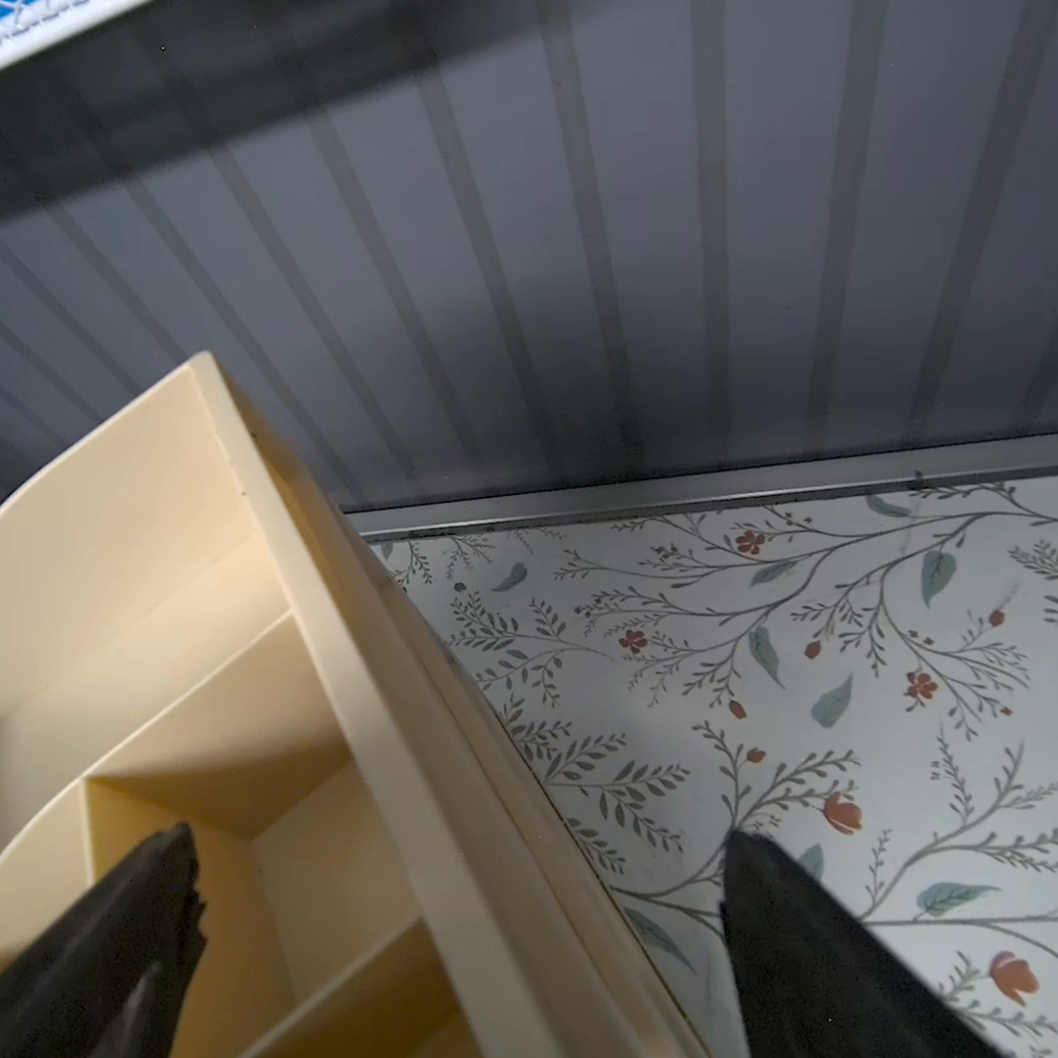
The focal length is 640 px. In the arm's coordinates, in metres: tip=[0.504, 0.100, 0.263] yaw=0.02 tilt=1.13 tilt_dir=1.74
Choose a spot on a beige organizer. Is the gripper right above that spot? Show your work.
Beige organizer: pixel (66, 718)
Going straight down, the gripper lands at: (471, 873)
Offset right in the image: about -0.149 m
Offset up in the image: about 0.053 m
Image right, in the arm's axes = (cos(yaw), sin(yaw)) = (cos(0.02), sin(0.02)) = (1.000, 0.020)
Image up, in the arm's axes = (-sin(yaw), cos(yaw)) = (-0.020, 1.000)
Move = offset right * image right + offset up * image up = -0.149 * (1.000, 0.020) + 0.053 * (-0.020, 1.000) = (-0.150, 0.050) m
New position = tip + move = (0.504, 0.100) + (-0.150, 0.050) = (0.354, 0.150) m
Distance to move = sqrt((-0.150)^2 + 0.050^2) = 0.158 m
Lined up (within 0.02 m)? 0.158 >= 0.02, so no
